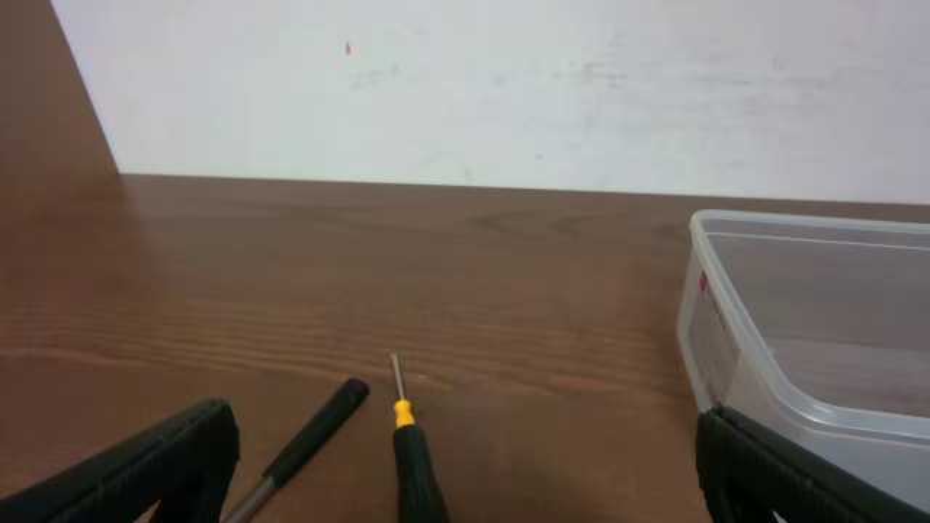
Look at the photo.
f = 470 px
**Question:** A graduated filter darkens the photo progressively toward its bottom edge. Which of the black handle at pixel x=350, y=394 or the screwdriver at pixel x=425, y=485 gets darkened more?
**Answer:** the screwdriver

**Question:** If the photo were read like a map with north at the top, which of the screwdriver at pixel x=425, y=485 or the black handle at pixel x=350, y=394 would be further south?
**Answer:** the screwdriver

